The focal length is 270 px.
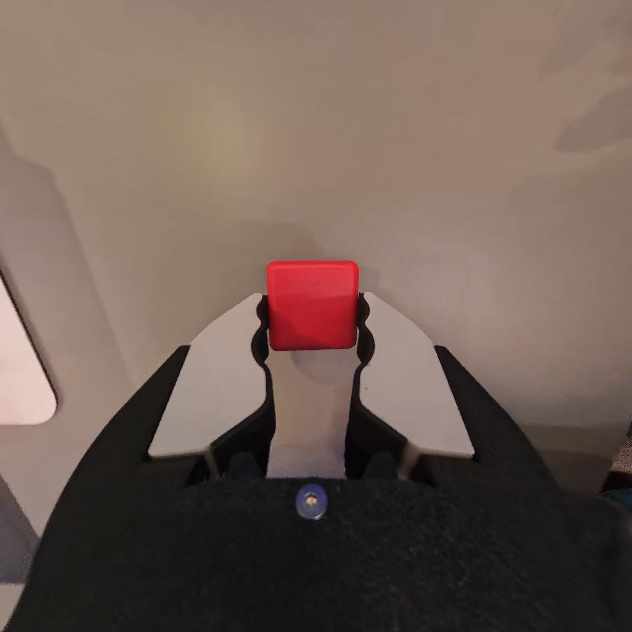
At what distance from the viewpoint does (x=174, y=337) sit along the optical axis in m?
0.21

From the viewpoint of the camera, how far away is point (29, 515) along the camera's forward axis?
28.3cm

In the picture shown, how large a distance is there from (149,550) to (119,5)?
0.765 ft

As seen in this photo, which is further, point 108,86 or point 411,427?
point 108,86

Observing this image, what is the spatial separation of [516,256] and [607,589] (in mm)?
402

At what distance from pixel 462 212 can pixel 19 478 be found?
1.499 ft

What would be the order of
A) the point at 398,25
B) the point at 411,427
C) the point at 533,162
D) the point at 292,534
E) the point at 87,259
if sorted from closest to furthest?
the point at 292,534, the point at 411,427, the point at 398,25, the point at 533,162, the point at 87,259

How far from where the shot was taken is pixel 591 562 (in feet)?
1.01

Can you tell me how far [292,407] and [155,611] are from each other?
19.2 centimetres

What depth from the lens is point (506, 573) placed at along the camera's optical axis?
41mm

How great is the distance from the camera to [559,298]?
0.19 metres

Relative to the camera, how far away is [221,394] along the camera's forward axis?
0.07 metres

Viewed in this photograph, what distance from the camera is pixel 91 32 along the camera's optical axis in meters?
0.14

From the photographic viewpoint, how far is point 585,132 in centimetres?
15.3

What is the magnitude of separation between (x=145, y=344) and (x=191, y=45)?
0.629 ft

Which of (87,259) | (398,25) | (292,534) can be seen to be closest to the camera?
(292,534)

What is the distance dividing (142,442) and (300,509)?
1.60 inches

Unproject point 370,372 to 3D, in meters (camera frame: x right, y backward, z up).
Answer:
(0.017, -0.081, -0.017)

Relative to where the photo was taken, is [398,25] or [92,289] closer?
[398,25]

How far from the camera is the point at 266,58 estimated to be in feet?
0.47

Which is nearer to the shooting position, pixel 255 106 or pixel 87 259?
pixel 255 106

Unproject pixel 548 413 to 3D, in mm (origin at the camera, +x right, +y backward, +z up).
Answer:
(193, -222, -82)

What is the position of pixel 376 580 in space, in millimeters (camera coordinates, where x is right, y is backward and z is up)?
(9, -40, -40)
